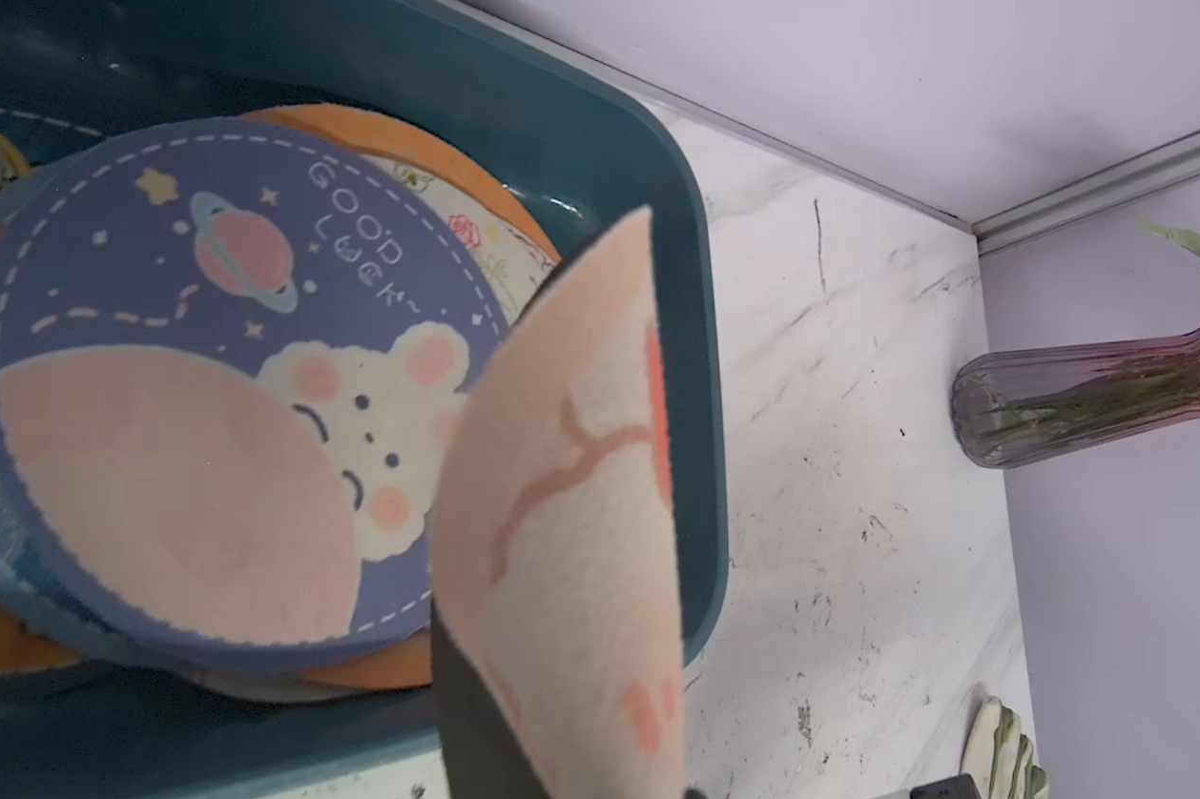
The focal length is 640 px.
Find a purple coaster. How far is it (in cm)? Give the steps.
Location: (235, 319)
Opposite edges: (150, 644), (289, 130)
Apparent size = √((289 − 150)² + (644 − 130)²) = 532 px
True size ≈ 16.7 cm
Distance = focal length × true size / apparent size = 640 × 16.7 / 532 = 20.1 cm
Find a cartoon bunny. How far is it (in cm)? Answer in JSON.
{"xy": [382, 403], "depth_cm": 23.9}
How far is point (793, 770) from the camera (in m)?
0.412
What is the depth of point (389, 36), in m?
0.238
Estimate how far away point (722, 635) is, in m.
0.387
